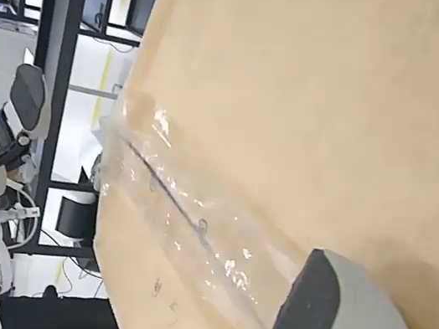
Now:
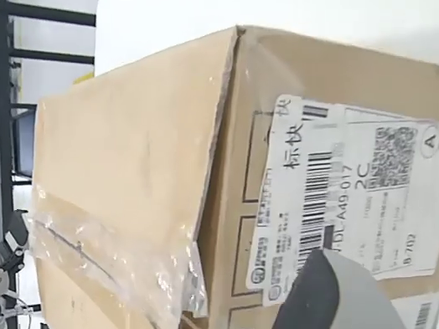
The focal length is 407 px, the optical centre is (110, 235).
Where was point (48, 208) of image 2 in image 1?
[156, 129]
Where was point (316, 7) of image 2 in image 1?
out of view
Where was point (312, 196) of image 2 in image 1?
out of view
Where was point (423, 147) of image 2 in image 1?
out of view
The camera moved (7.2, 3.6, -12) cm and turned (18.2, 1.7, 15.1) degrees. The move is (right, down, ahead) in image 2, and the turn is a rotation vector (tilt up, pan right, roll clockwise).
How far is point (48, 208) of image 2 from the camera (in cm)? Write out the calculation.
Match in image 1: (156, 129)
Lens distortion: small
With the camera's turn undone = (156, 129) rotated by (-18.2, -1.7, -15.1) degrees = (131, 253)
Shift in x = 131 − 48 = 83 px
Pixels from centre = 131 − 110 = 21 px
Depth = (focal length × move right − pixels from centre × move ahead) / shift = (407 × 7.2 − 21 × (-12)) / 83 = (2930.4 − (-252)) / 83 = 3182.4 / 83 = 38.3 cm
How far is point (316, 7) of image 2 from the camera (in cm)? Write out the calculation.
Match in image 1: out of view, so can't triangulate
Depth by eye ≈ 28.2 cm
